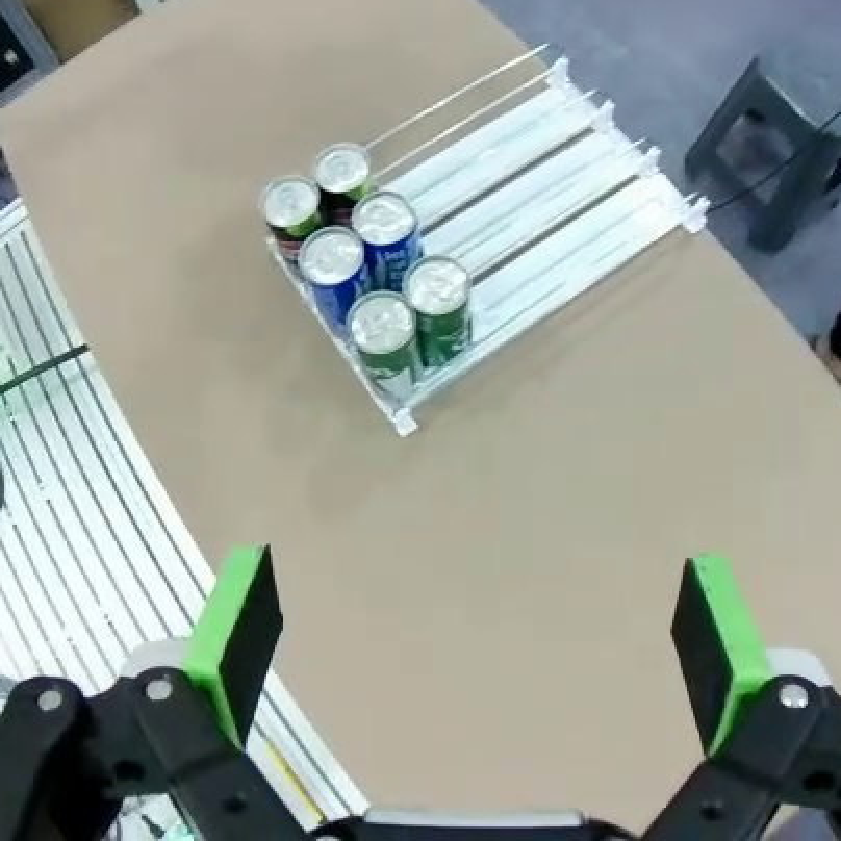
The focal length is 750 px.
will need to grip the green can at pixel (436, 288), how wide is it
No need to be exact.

4 centimeters.

